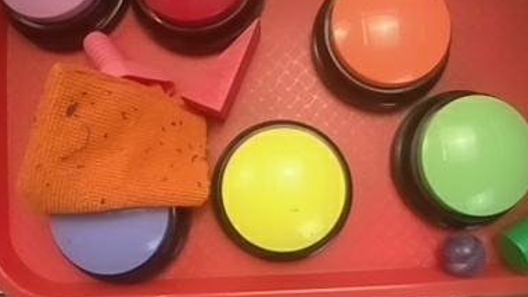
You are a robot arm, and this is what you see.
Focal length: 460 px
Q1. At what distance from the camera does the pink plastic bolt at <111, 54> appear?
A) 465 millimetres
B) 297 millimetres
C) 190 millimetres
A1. B) 297 millimetres

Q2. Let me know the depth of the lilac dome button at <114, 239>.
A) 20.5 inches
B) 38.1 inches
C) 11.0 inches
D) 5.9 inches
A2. C) 11.0 inches

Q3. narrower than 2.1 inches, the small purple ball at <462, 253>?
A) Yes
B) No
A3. A) Yes

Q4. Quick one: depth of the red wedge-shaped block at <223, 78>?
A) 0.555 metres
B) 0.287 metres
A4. B) 0.287 metres

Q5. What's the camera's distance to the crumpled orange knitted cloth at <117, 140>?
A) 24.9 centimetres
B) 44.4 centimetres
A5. A) 24.9 centimetres

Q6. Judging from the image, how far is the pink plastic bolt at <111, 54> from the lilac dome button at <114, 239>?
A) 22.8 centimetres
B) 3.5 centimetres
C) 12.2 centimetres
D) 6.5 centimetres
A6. C) 12.2 centimetres

